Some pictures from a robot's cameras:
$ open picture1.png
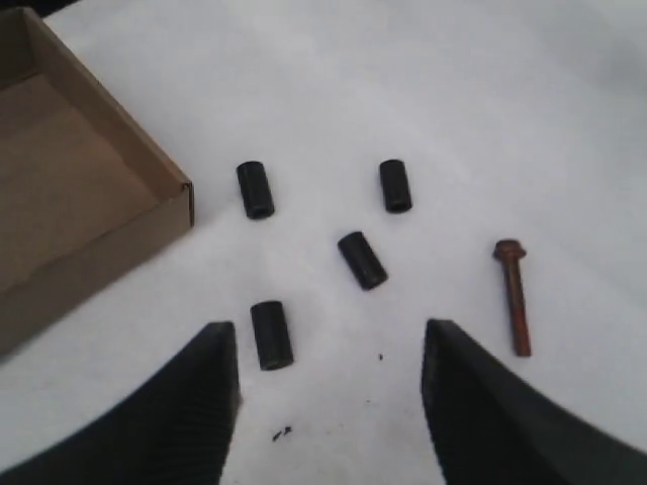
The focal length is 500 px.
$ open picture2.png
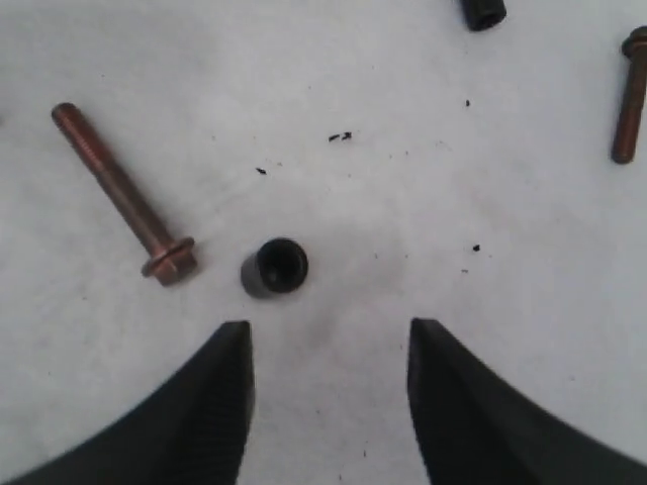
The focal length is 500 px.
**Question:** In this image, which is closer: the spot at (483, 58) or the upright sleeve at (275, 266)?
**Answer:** It's the upright sleeve at (275, 266).

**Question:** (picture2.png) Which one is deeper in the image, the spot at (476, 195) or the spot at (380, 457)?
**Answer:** The spot at (476, 195) is farther.

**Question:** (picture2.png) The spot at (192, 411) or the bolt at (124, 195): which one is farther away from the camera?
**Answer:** The farther one is the bolt at (124, 195).

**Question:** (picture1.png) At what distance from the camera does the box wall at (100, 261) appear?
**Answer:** Close to 23.7 centimetres.

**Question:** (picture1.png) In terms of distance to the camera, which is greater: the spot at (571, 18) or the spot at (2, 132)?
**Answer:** It's the spot at (571, 18).

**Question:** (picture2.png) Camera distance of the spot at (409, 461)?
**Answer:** Estimated at 20.1 centimetres.

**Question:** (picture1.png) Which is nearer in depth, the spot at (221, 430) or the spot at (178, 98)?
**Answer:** The spot at (221, 430) is the nearer one.

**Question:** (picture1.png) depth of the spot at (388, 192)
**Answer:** 31.7 centimetres.

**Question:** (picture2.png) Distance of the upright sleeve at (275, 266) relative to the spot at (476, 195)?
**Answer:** Close to 10.8 centimetres.

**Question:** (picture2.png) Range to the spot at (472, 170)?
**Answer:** The spot at (472, 170) sits about 23.9 centimetres away.

